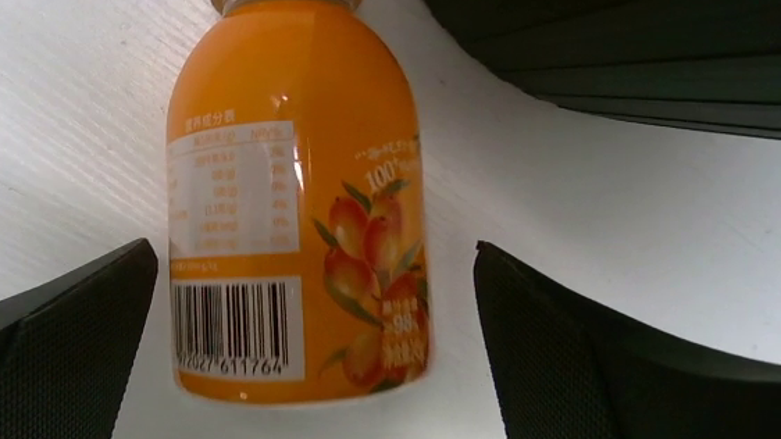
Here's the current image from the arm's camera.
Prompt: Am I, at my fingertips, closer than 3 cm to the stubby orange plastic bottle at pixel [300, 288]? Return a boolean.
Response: false

